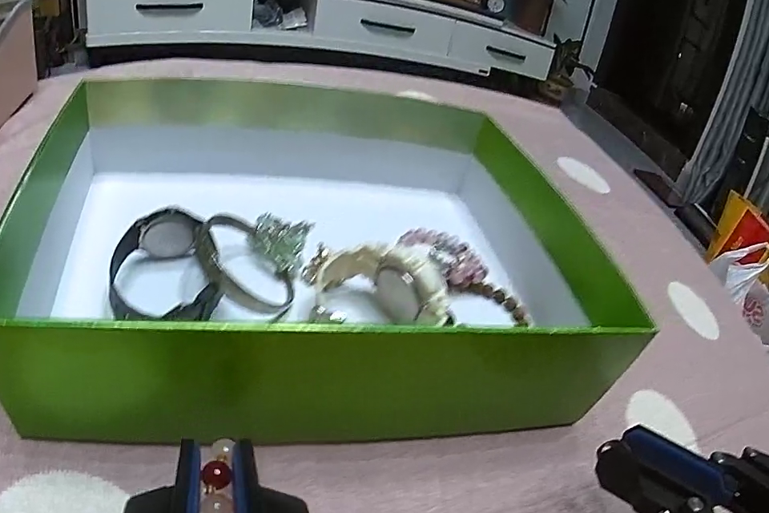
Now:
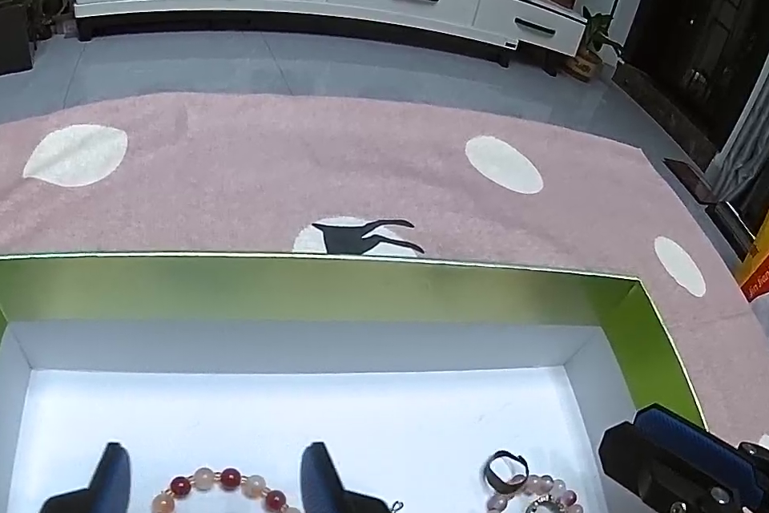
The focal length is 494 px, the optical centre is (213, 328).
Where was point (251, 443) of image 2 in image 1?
[236, 202]
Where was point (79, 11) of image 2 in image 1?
[90, 41]
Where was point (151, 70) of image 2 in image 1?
hidden
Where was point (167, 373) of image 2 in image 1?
[183, 173]
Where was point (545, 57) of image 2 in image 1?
[518, 83]
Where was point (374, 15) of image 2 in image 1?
[355, 47]
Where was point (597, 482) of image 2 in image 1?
[492, 251]
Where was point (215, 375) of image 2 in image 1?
[213, 175]
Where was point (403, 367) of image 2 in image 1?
[333, 175]
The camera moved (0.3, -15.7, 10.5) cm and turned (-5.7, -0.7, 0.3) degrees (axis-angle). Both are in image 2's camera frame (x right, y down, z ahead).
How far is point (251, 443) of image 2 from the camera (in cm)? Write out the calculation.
Same point in image 1: (236, 202)
Lens distortion: small
With the camera's turn undone = (236, 202) rotated by (5.7, 0.7, -0.3) degrees = (242, 148)
Parallax in y = 148 - 443 = -295 px
Pixels from centre = 148 - 328 = -180 px
Depth = (focal length * move down - pixels from centre * move ahead) / parallax = (494 * (-15.7) - (-180) * 10.5) / (-295) = (-7755.8 - (-1890)) / (-295) = -5865.8 / (-295) = 19.9 cm
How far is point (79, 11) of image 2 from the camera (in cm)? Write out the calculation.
Same point in image 1: (90, 41)
Lens distortion: too large to triangulate
Estimated depth ≈ 133.2 cm
